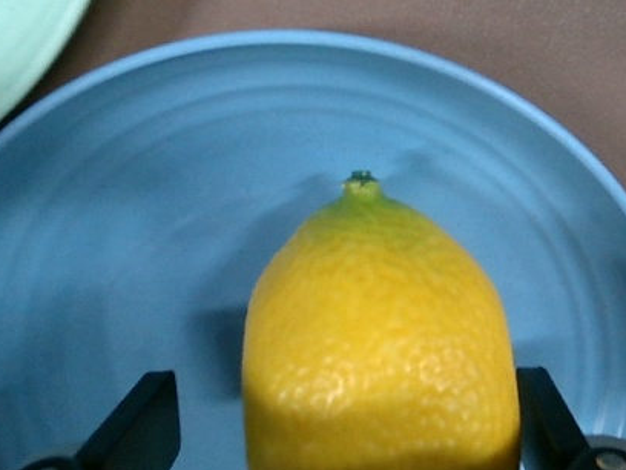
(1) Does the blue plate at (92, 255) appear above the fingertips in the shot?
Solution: Yes
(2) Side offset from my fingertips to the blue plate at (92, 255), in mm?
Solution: Left: 64 millimetres
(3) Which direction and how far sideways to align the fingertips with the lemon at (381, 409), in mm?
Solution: Right: 9 millimetres
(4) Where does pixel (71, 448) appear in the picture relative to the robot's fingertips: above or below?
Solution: Below
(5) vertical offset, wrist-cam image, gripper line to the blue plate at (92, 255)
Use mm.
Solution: Up: 37 millimetres
